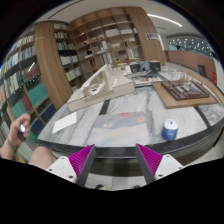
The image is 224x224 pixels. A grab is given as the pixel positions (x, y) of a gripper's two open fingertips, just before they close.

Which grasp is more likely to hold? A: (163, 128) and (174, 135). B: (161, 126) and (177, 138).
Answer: B

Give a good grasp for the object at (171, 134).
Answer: [[160, 128], [179, 134]]

